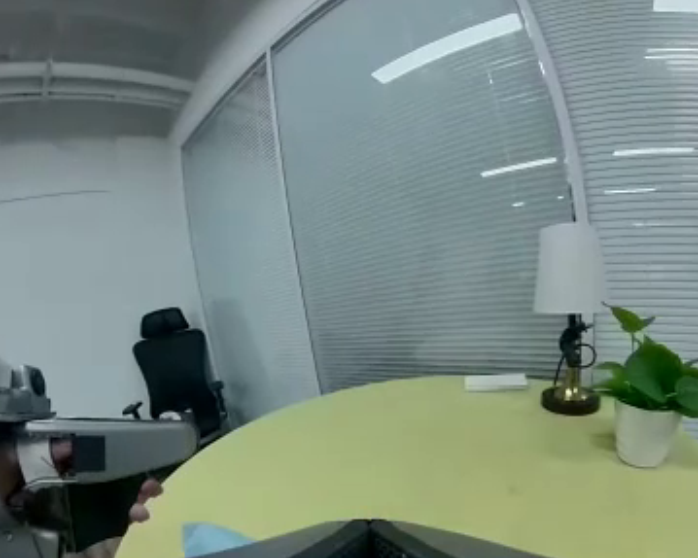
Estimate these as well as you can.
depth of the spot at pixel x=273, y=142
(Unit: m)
1.442

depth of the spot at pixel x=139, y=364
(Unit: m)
1.772

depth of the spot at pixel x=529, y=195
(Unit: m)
0.762

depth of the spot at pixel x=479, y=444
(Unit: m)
0.422

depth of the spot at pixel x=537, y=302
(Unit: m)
0.548

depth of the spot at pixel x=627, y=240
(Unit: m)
0.593

